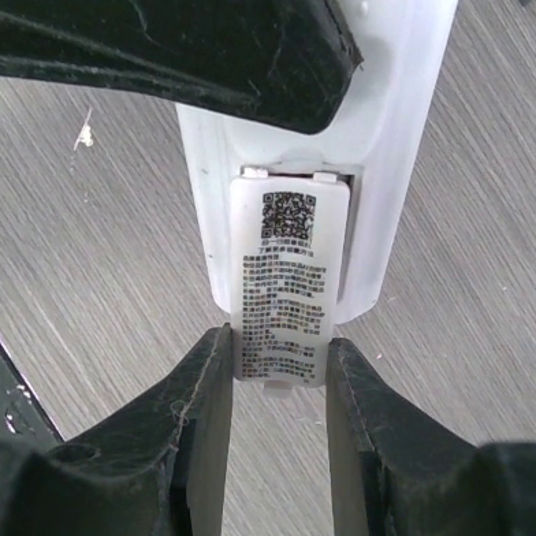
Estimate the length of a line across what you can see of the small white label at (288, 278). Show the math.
Actual size ≈ 2.3 cm
Opposite edges: (233, 276), (338, 280)
Size in the image = √((338 − 233)² + (280 − 276)²) = 105 px
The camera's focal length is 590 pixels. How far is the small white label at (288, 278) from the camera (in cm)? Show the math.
Distance = focal length × actual size ÷ size in the image = 590 × 2.3 ÷ 105 = 12.9 cm
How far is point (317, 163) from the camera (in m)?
0.11
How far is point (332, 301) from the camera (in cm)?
13.4
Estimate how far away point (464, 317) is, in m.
0.33
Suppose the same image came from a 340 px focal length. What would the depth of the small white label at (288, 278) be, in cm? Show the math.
Distance = focal length × actual size ÷ size in the image = 340 × 2.3 ÷ 105 = 7.4 cm
